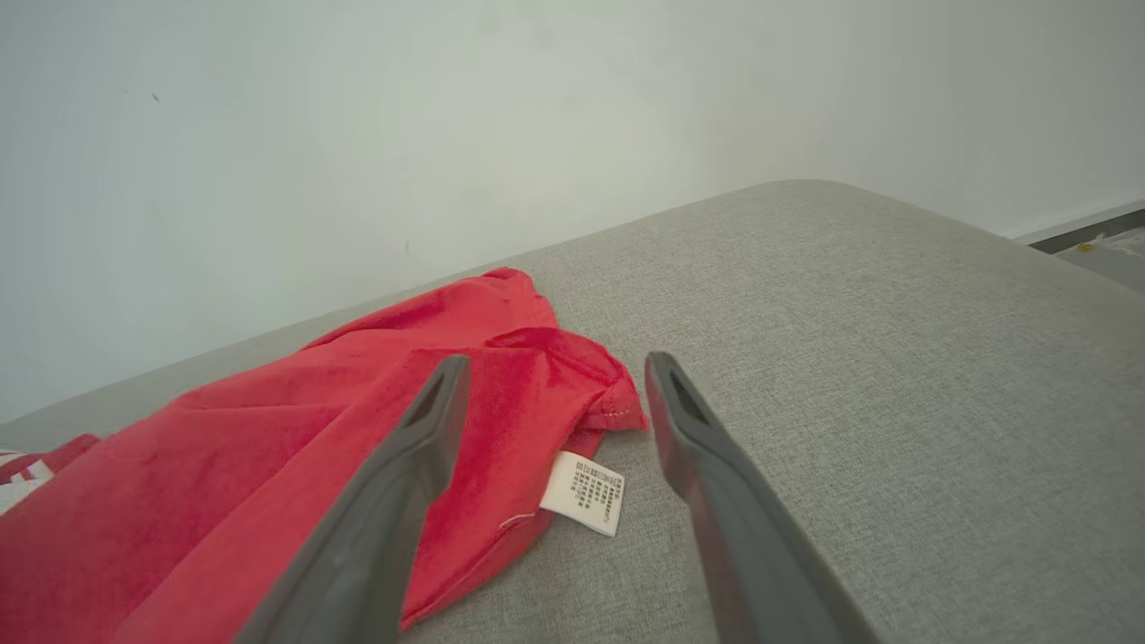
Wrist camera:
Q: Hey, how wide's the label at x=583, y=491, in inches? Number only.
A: 1.2
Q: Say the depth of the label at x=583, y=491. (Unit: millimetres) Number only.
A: 181
